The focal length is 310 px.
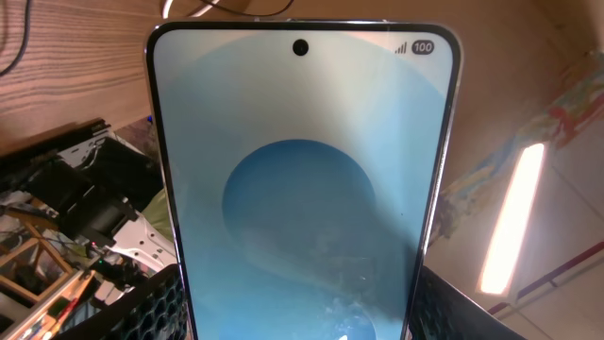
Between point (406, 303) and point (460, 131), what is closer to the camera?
point (406, 303)

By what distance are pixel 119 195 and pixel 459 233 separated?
2219mm

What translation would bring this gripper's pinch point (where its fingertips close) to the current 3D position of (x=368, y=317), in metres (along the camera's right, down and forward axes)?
(0.022, 0.013, 0.002)

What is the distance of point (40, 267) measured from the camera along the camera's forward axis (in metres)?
2.473

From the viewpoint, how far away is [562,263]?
6.167 feet

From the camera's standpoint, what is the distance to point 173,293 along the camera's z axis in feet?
0.259

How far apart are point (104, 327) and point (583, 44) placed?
1070 millimetres

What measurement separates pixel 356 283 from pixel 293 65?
6.6 cm

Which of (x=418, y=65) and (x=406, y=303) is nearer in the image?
(x=418, y=65)

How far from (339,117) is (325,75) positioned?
0.011m

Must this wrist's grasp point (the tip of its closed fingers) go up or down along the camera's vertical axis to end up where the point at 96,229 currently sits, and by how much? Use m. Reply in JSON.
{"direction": "down", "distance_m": 0.051}

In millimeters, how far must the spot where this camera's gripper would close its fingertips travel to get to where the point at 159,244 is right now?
455

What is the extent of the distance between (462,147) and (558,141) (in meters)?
1.264

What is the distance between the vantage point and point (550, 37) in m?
0.755

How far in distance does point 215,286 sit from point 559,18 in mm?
990

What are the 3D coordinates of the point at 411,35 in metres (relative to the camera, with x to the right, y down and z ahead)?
(0.025, -0.031, 0.070)

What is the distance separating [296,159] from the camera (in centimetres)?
8.1

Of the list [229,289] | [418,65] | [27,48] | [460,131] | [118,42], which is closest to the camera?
[418,65]

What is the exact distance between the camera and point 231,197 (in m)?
0.084

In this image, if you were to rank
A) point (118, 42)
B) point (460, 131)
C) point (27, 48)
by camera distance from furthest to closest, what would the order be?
point (460, 131) → point (118, 42) → point (27, 48)

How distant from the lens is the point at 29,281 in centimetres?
227.9

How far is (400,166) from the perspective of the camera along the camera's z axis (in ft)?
0.266

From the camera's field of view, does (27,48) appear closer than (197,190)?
No

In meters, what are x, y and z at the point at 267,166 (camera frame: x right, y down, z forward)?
(-0.009, -0.001, 0.082)

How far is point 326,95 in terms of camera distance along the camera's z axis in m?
0.075

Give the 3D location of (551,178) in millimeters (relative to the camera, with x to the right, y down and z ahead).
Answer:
(1424, 40, 1729)

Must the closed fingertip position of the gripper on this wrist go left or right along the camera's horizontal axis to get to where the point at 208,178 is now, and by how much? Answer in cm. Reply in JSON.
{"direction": "left", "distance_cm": 2.4}
